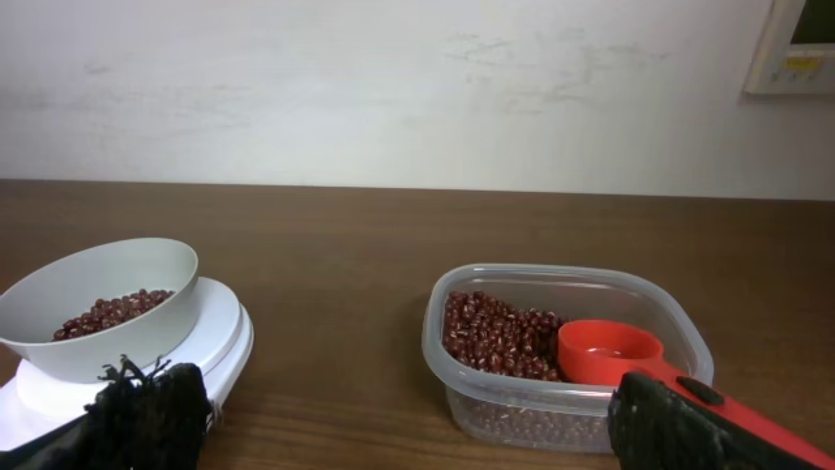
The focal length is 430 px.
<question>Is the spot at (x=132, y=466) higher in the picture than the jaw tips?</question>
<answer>no</answer>
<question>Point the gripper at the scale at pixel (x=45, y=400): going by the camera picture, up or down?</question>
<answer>down</answer>
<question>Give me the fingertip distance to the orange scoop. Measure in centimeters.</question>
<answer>22.7</answer>
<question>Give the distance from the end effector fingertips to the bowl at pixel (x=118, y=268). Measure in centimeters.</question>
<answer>33.7</answer>
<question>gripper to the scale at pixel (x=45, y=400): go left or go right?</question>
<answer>left</answer>
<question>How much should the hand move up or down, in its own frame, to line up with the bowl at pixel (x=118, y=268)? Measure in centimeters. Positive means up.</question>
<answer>-9.3</answer>
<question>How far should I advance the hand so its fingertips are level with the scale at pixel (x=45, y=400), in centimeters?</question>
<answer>12.0</answer>
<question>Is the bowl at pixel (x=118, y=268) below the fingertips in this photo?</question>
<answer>no</answer>
